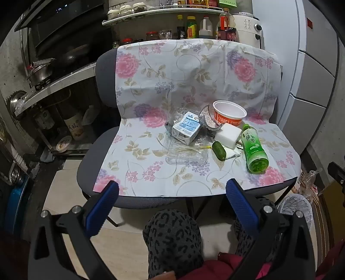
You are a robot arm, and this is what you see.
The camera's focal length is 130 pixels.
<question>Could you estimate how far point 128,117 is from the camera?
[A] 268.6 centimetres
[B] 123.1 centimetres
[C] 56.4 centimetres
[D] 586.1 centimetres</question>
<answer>[C] 56.4 centimetres</answer>
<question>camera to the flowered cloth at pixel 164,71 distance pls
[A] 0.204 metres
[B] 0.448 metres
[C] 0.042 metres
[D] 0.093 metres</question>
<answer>[B] 0.448 metres</answer>
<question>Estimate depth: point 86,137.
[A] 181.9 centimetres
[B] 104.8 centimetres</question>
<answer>[B] 104.8 centimetres</answer>
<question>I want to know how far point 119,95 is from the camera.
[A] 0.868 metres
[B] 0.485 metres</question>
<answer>[B] 0.485 metres</answer>
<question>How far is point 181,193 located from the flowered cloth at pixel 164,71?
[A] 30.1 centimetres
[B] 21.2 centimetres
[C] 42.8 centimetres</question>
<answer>[C] 42.8 centimetres</answer>
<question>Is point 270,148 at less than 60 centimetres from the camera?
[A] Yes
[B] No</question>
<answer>[A] Yes</answer>
